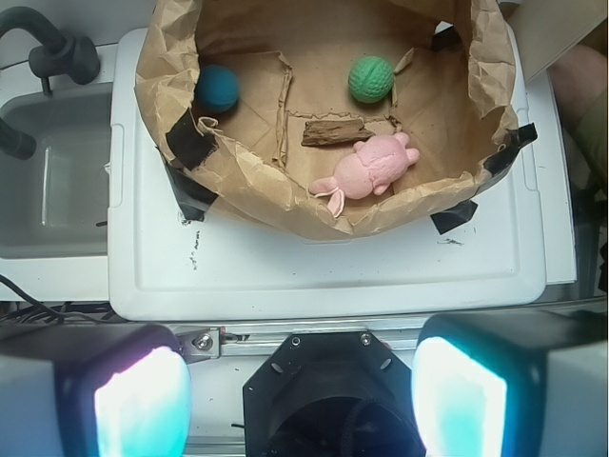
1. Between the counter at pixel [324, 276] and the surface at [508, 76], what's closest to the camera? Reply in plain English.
Depth-wise, of the counter at pixel [324, 276] and the surface at [508, 76], the nearer is the surface at [508, 76].
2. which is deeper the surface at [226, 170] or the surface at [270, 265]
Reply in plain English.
Depth comparison of the surface at [226, 170] and the surface at [270, 265]: the farther is the surface at [270, 265].
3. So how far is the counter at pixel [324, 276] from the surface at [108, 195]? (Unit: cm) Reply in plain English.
Measured point to point, the counter at pixel [324, 276] and the surface at [108, 195] are 21.7 cm apart.
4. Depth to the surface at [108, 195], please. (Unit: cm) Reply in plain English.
The camera sees the surface at [108, 195] at a depth of 29.4 cm.
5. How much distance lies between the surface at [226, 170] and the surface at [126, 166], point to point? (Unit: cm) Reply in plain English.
A straight line from the surface at [226, 170] to the surface at [126, 166] would be 16.8 cm long.
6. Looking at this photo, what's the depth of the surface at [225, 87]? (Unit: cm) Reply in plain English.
The surface at [225, 87] lies at roughly 27.8 cm from the camera.
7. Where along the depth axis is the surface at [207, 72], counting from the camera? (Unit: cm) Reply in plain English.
The camera depth at the surface at [207, 72] is 27.9 cm.
